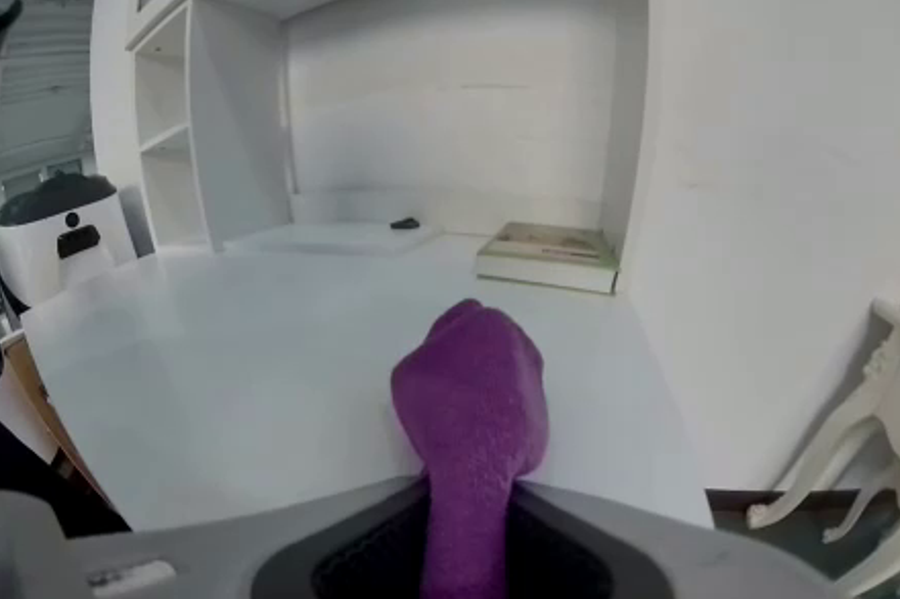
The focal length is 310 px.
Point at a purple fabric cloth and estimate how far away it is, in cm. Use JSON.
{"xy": [471, 397], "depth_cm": 10.1}
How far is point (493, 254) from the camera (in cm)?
33.9
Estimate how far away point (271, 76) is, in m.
0.488
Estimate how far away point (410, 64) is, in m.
0.471
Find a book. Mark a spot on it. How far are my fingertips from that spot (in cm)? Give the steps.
Where the fingertips would meet: at (452, 471), depth ≈ 10.7 cm
Book: at (547, 256), depth ≈ 33.8 cm
Ahead = object depth − fingertip depth = 33.8 − 10.7 = 23.1 cm
Right of the fingertips ≈ 9.2 cm
Down from the fingertips ≈ -13.1 cm
Distance = √(ahead² + right² + down²) = √(23.1² + 9.2² + (-13.1)²) = 28.1 cm
